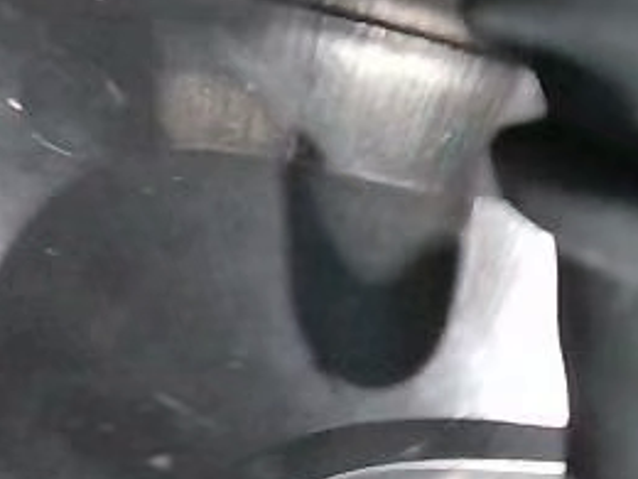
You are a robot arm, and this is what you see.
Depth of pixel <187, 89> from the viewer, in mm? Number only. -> 145
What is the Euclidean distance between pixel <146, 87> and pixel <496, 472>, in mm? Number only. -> 101
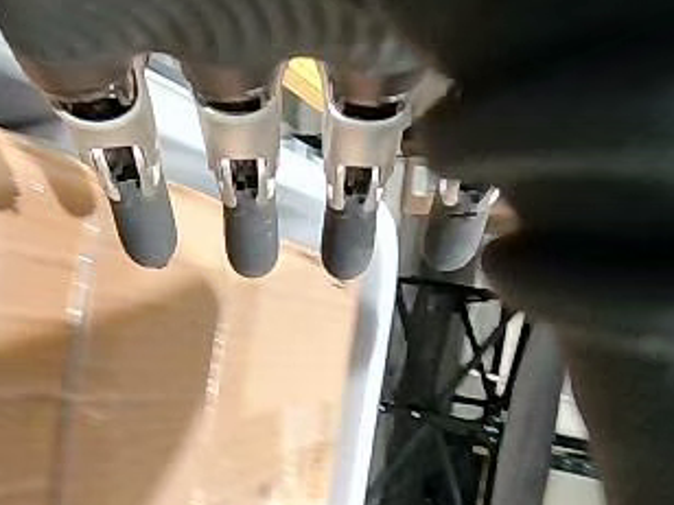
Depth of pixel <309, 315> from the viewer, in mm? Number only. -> 352
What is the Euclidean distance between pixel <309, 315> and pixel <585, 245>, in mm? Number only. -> 295
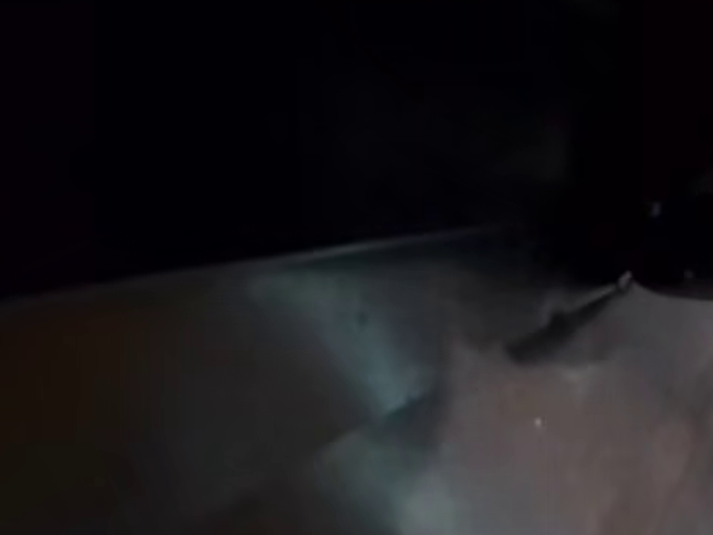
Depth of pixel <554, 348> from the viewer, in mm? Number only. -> 81
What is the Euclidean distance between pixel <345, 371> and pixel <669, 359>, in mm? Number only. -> 73
